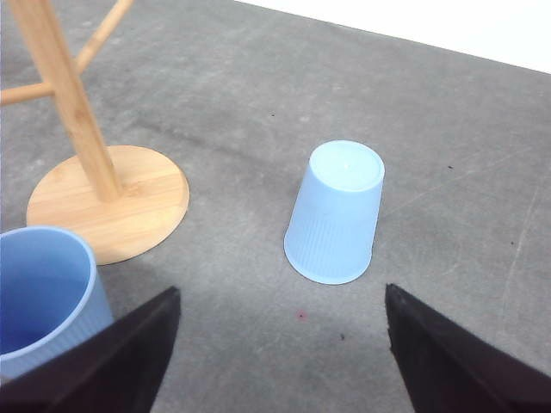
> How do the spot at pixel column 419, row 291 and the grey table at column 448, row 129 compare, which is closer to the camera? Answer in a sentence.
That's the spot at pixel column 419, row 291.
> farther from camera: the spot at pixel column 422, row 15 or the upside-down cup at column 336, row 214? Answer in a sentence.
The spot at pixel column 422, row 15 is further away.
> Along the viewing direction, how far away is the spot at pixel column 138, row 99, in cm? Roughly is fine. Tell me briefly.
Around 51 cm.
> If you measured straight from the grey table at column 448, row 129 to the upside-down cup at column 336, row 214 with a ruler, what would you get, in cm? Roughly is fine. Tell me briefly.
Roughly 29 cm.
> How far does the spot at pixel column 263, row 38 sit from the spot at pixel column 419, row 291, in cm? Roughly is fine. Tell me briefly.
Close to 47 cm.
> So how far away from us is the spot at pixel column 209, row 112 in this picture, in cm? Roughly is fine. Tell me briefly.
About 50 cm.
